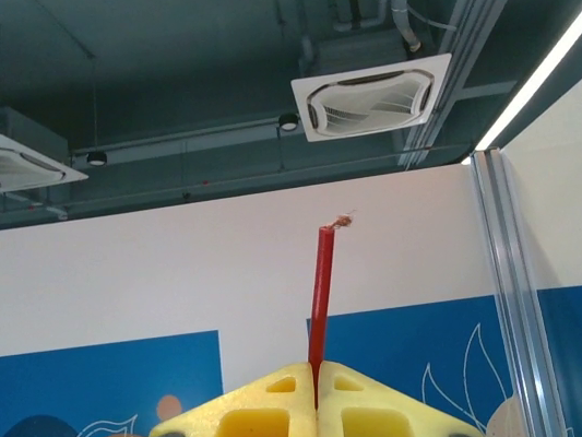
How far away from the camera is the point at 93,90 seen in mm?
3530

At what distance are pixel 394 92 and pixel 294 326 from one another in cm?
247.6

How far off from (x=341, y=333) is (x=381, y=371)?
72 mm

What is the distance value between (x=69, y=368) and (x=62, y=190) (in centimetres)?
400.1

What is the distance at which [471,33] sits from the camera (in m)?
2.671

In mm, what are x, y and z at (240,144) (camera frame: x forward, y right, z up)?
(3765, -431, 636)

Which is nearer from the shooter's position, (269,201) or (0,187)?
(269,201)

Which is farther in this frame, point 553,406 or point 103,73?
point 103,73

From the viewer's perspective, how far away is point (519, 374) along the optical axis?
0.517m

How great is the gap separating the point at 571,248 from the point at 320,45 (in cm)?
240.7

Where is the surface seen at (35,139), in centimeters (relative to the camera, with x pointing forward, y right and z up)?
(312.8, -181.3, 56.1)

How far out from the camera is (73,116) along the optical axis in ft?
11.444

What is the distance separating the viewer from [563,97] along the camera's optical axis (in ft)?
1.365

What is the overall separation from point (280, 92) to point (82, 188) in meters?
2.067

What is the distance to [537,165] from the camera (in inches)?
18.88

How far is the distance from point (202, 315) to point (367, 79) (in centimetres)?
231.5

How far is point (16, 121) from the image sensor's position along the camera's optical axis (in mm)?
2974

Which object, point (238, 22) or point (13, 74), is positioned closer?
point (238, 22)

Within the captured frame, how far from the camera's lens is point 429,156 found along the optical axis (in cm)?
419.8

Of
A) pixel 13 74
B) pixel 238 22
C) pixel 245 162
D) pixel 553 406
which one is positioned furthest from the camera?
pixel 245 162

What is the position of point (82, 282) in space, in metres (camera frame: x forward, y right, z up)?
(0.632, -0.303, -0.093)

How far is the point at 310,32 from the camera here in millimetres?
2564

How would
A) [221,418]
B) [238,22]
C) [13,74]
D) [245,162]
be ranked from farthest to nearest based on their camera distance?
[245,162] → [13,74] → [238,22] → [221,418]
